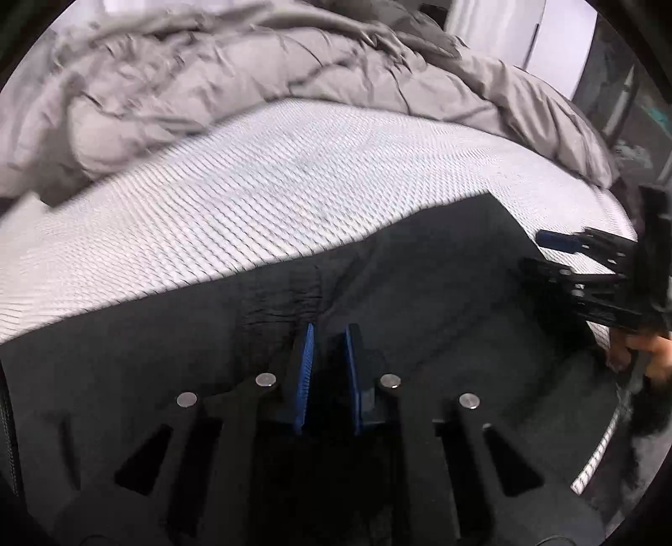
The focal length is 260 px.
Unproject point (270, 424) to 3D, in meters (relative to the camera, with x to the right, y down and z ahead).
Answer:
(-0.017, 0.046, 0.064)

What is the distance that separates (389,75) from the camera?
0.46 metres

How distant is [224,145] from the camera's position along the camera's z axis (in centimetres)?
29.9

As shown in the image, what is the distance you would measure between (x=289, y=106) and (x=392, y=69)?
28.0 cm

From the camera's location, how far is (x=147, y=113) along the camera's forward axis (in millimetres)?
258

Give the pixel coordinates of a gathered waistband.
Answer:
[286,303]

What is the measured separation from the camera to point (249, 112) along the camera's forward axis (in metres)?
0.36

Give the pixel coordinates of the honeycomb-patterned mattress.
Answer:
(252,202)

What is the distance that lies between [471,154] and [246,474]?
1.771 ft

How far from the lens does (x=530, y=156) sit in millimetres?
509

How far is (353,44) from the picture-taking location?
1.425ft

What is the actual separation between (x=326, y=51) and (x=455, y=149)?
13.31 inches

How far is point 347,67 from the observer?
437 mm

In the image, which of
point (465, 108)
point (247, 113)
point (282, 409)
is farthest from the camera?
point (465, 108)

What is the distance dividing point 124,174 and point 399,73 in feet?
1.94

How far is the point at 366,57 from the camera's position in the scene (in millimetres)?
448

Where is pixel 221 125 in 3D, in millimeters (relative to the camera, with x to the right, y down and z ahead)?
(-167, -219, 333)

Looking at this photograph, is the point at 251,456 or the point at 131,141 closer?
the point at 251,456

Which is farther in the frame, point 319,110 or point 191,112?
point 319,110
